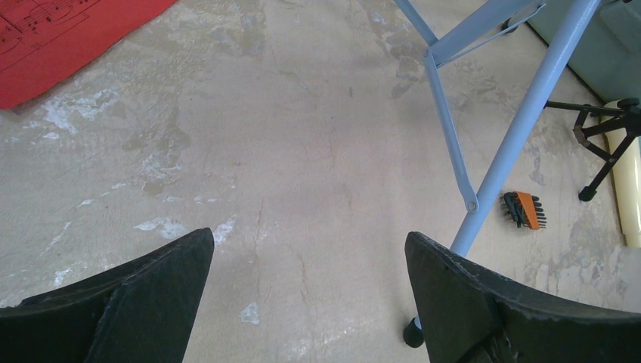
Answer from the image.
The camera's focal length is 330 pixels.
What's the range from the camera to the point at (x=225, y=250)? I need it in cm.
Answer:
26.6 centimeters
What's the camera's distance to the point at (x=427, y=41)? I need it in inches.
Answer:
11.7 inches
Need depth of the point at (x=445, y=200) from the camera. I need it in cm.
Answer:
37.4 centimeters
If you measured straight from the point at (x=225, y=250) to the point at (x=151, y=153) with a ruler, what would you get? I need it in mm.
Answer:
96 millimeters
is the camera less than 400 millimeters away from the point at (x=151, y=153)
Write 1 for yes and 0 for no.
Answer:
1
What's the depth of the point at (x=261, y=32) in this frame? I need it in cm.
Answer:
31.4 centimeters
